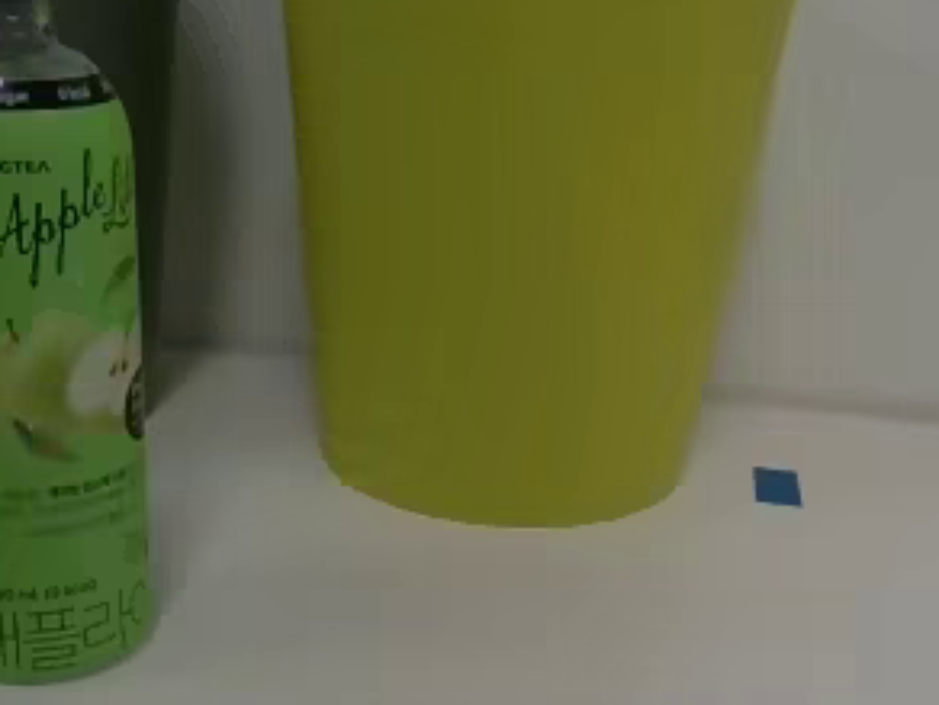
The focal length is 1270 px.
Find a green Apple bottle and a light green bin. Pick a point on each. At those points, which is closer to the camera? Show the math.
Green Apple bottle: at (11, 197), depth ~ 30.5 cm
Light green bin: at (525, 159), depth ~ 42.0 cm
Comparison: 30.5 < 42.0
Answer: green Apple bottle
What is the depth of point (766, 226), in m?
0.603
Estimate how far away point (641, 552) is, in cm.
47.7
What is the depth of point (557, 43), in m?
0.400
